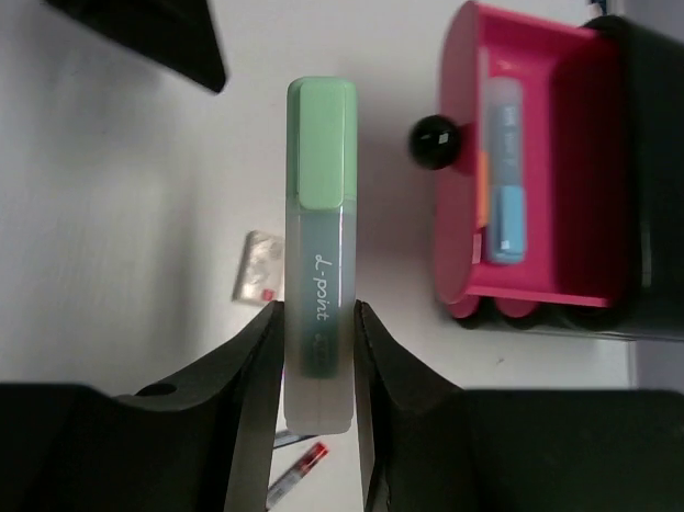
How far into the scene is the spot at pixel (656, 115), counting from the camera? Tell me briefly.
About 24.3 cm from the camera.
Q: distance between the spot at pixel (63, 344) and the spot at pixel (331, 243)? Tell me briefly.
The distance is about 24.4 cm.
the spot at pixel (63, 344) or the spot at pixel (235, 209) nearer to camera
Tell me briefly.
The spot at pixel (63, 344) is closer.
For the log: distance between the spot at pixel (656, 115) and the spot at pixel (237, 124)? Tell me briefly.
Best guess: 28.4 cm.
quick q: the spot at pixel (237, 124) under 20 cm from the cam? (yes/no)
No.
How much more depth does the spot at pixel (11, 41) have than the spot at pixel (331, 243)? Tell me briefly.
About 16.6 cm further away.
